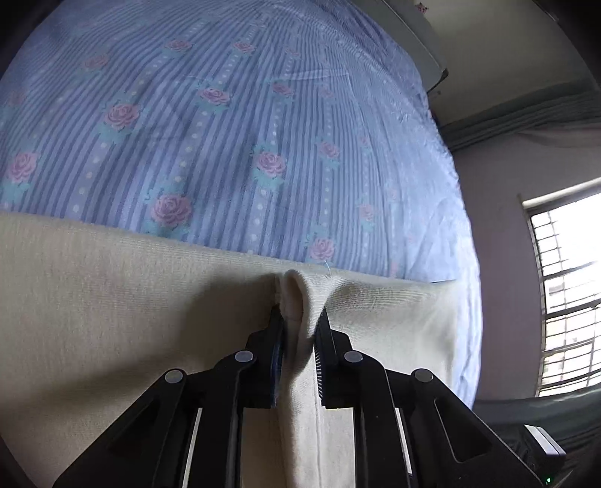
Between the spot at (270,228) and the pants seen at (113,300), the more distant from the lens is the spot at (270,228).
Between the spot at (296,162) and the spot at (274,393), the more distant from the lens is the spot at (296,162).
Between the spot at (253,159) and the spot at (104,292), the more distant from the lens is the spot at (253,159).
From the viewpoint of this photo, the spot at (106,178) is 0.077 m away.
The distance separating the pants seen at (113,300) and the spot at (106,178) is roughly 0.056 m.
Looking through the camera, the spot at (355,388) is about 0.066 m away.
